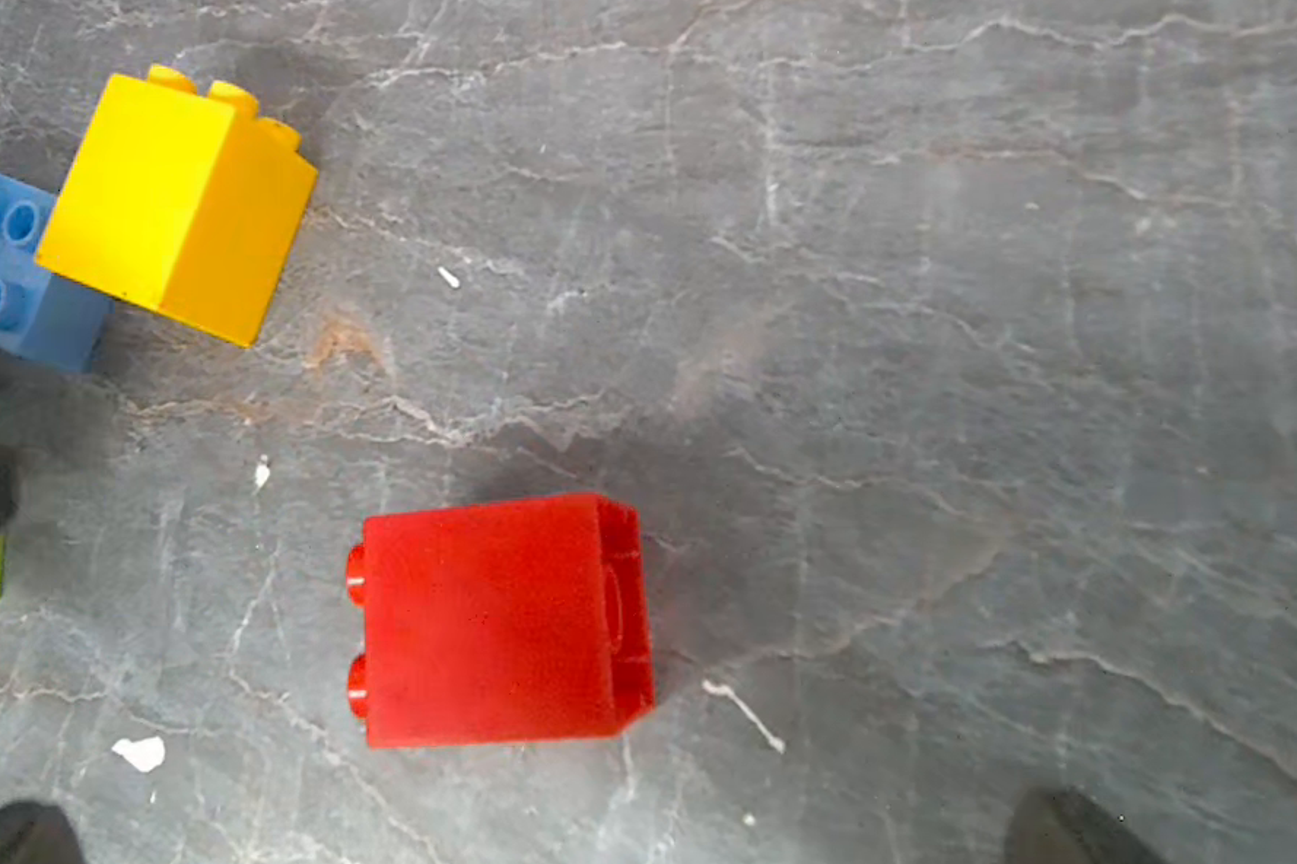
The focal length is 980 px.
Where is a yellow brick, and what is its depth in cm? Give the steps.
Position in the image: (186, 184)
Edge pixels: (142, 306), (227, 84)
Span in pixels = √((227 - 142)² + (306 - 84)²) = 238 px
Physical span ≈ 4.3 cm
Distance = focal length · physical span / span in pixels = 980 · 4.3 / 238 = 17.7 cm
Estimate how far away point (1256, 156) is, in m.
0.159
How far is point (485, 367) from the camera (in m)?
0.189
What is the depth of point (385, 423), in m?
0.192
